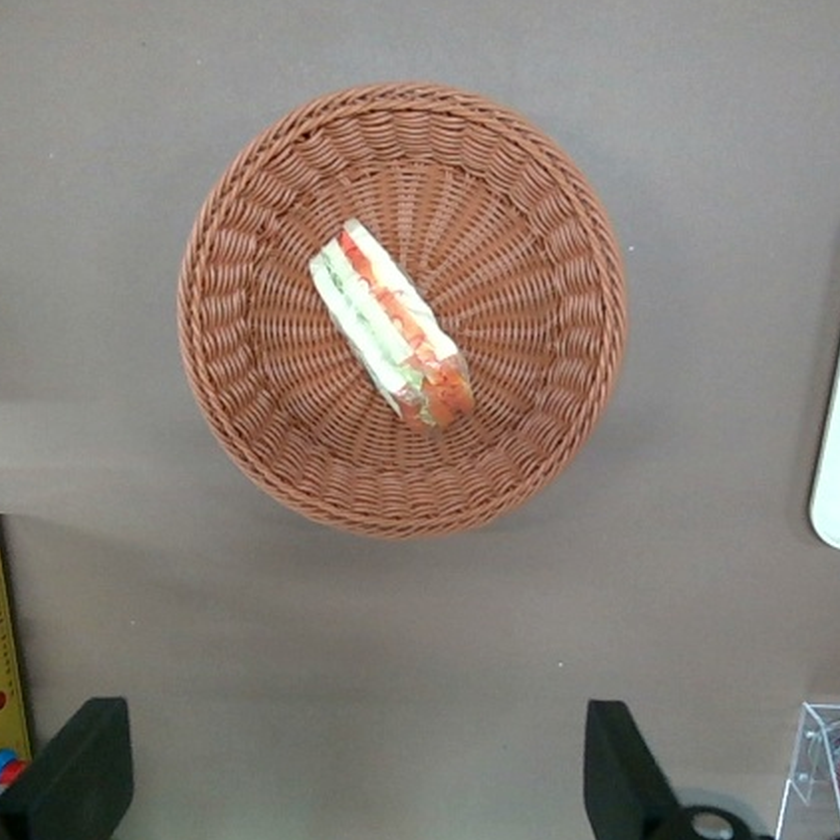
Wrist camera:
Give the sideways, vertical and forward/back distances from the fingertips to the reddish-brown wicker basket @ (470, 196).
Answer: Right: 4.8cm, up: 17.3cm, forward: 39.9cm
